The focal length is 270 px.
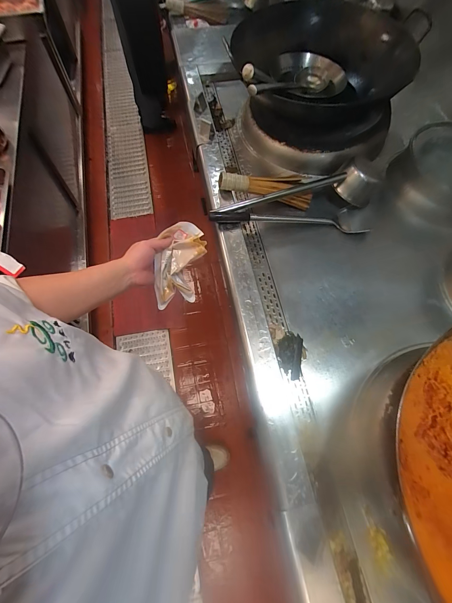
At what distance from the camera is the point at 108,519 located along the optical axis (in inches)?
7.56

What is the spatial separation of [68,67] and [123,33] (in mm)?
470

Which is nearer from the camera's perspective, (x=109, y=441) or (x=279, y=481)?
(x=109, y=441)

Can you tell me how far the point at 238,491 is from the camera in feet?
3.950

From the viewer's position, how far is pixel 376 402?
628 millimetres

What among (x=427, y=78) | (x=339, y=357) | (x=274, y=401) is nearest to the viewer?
(x=274, y=401)

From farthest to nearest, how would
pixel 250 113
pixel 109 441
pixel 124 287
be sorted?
pixel 250 113 → pixel 124 287 → pixel 109 441

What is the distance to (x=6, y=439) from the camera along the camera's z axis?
0.158m

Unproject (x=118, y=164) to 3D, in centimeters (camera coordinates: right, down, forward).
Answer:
(-79.4, -101.5, 202.8)

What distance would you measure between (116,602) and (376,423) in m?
0.598

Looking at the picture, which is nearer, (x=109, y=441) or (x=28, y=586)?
(x=28, y=586)

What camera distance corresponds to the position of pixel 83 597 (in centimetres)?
15.5

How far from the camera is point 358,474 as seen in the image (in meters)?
0.595

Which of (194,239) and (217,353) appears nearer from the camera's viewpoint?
(194,239)

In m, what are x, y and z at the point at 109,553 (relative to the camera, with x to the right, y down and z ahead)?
(-0.078, 0.168, 0.183)

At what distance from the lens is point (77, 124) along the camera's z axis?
74.43 inches

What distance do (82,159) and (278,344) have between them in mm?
2031

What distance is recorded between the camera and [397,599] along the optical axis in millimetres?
519

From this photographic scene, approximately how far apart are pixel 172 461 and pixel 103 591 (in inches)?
5.69

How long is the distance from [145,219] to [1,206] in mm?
1067

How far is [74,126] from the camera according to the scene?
187.8 cm

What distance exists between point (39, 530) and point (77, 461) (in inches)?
1.73

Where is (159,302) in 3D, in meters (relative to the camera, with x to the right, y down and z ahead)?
(-0.149, 0.002, 0.617)
